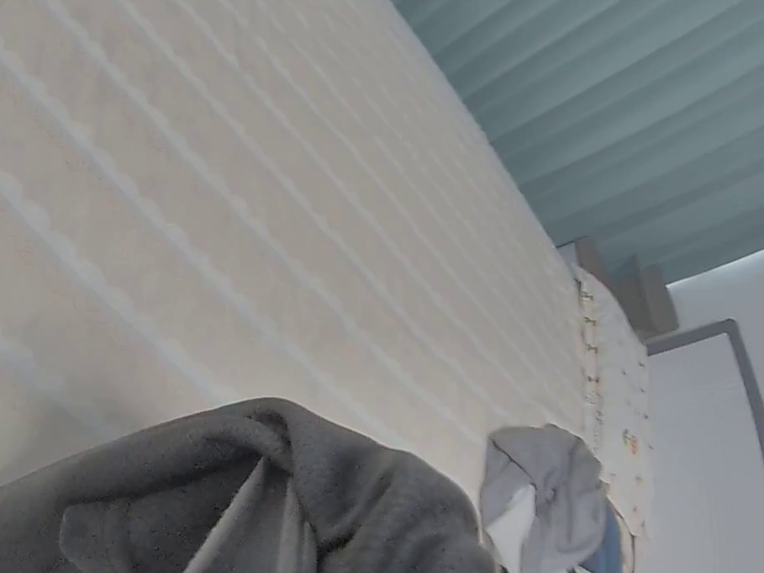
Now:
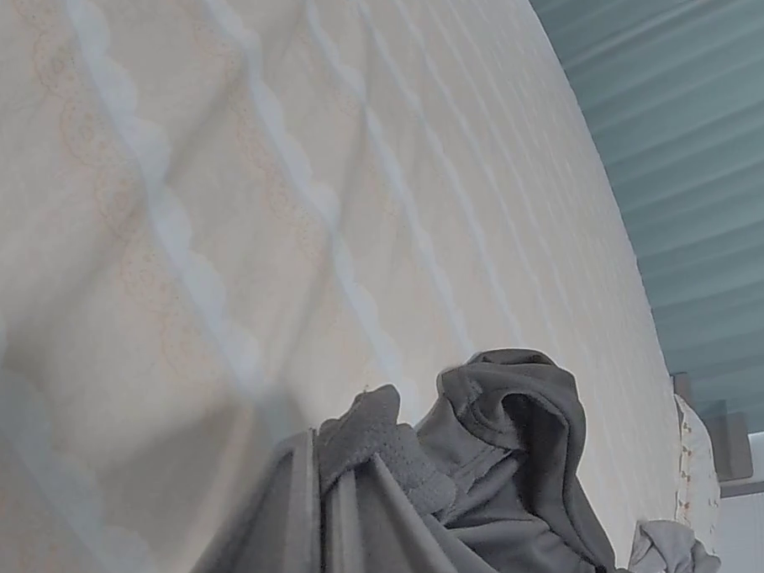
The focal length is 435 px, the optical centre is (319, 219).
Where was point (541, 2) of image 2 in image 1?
out of view
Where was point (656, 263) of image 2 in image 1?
[524, 135]
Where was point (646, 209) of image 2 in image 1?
[499, 82]
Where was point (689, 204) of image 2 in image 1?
[543, 68]
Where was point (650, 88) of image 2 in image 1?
out of view
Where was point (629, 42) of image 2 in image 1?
out of view
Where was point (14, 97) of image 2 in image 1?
out of view
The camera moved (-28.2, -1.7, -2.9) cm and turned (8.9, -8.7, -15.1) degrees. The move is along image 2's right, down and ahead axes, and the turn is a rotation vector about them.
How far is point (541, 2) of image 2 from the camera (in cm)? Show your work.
Same point in image 1: out of view, so can't triangulate
Depth ≈ 132.6 cm
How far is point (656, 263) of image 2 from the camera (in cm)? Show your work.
Same point in image 1: (524, 135)
Lens distortion: too large to triangulate
Depth ≈ 133.7 cm
